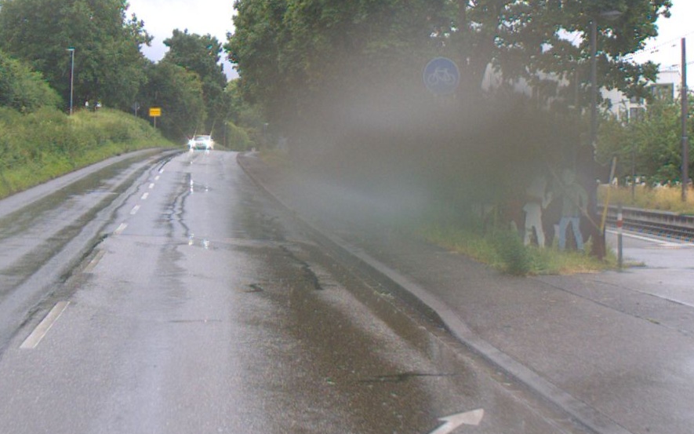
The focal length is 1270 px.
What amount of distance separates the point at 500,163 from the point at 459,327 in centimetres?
987

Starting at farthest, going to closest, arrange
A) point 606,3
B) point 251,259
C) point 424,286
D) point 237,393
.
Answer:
point 606,3 → point 251,259 → point 424,286 → point 237,393

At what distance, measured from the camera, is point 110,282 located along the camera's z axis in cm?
1432

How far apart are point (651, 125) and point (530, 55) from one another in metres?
56.6

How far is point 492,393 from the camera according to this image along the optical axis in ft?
28.0

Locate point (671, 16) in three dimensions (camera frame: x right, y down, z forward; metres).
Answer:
(6.78, -4.01, 27.17)

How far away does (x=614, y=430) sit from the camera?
24.3 feet

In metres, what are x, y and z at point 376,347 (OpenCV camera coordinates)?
(0.23, 0.99, 10.35)

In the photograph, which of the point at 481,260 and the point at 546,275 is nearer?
the point at 546,275

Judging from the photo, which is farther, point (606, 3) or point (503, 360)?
point (606, 3)

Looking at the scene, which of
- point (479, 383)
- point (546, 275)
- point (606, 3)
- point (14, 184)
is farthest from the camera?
point (14, 184)

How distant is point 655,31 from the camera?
2657 cm

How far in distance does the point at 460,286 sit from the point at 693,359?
4.54 metres

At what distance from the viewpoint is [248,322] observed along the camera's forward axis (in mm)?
11395

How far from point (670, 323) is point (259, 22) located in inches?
1778

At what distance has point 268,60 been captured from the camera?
176 ft

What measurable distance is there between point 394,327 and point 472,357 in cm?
158

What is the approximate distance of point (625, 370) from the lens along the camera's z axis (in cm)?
902

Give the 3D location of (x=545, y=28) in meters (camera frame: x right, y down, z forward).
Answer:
(4.07, -3.70, 26.42)

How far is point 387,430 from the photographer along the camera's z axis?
7.20m

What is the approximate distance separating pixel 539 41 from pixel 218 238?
864 cm

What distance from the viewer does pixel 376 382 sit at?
339 inches
